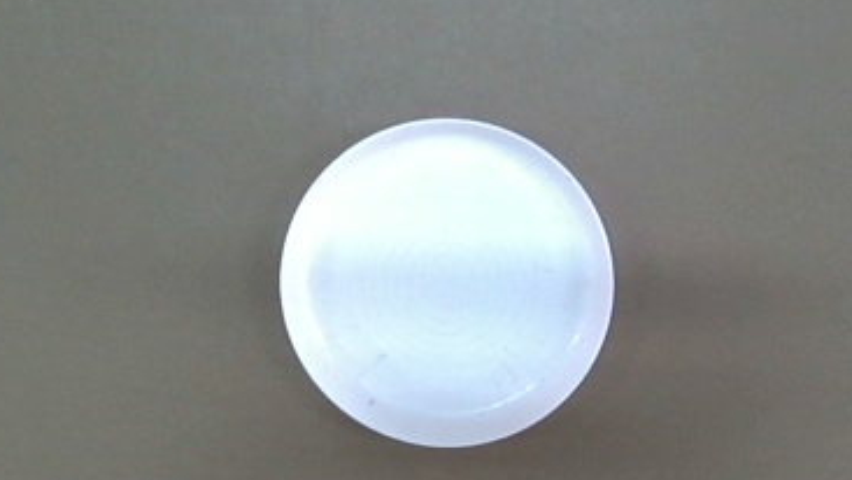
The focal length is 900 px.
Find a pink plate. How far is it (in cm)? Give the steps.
Pixel: (445, 283)
Opposite edges: (280, 284), (615, 284)
Size in pixels = 615 - 280 = 335 px
True size ≈ 18.6 cm
Distance = focal length · true size / size in pixels = 900 · 18.6 / 335 = 50.0 cm
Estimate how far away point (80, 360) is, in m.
0.52
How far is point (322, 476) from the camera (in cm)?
53.9
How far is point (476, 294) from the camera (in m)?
0.51
